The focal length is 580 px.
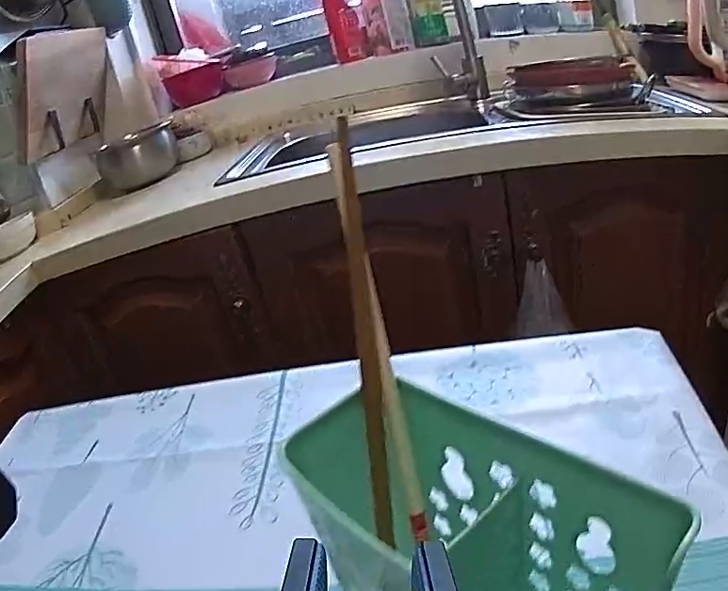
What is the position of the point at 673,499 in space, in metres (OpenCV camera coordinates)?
(0.084, 0.051, 0.135)

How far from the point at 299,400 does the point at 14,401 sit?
0.53 metres

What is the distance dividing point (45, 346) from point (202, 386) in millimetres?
468

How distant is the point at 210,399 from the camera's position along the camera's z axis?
49.3cm

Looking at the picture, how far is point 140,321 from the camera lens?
2.746ft

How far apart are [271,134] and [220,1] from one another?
1.509 feet

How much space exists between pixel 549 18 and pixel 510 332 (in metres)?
0.76

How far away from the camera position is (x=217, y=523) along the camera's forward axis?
1.155ft

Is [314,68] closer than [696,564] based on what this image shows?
No

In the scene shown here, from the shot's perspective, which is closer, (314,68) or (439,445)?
(439,445)

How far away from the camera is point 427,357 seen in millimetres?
480

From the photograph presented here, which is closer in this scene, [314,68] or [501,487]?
[501,487]

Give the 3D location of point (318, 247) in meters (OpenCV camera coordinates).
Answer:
(-0.059, -0.064, 0.776)

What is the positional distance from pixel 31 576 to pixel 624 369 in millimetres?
466

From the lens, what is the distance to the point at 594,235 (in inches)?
29.18

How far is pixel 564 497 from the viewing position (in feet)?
0.56

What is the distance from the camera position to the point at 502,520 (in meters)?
0.18

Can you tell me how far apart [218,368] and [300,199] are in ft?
0.96

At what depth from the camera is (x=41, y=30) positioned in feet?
3.09

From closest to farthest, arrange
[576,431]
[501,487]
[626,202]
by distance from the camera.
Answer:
[501,487] → [576,431] → [626,202]

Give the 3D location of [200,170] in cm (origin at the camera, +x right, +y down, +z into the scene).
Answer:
(-29.4, -23.7, 103.0)

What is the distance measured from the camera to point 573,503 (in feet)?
0.55

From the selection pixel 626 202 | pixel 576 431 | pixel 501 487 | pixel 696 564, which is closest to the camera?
pixel 501 487
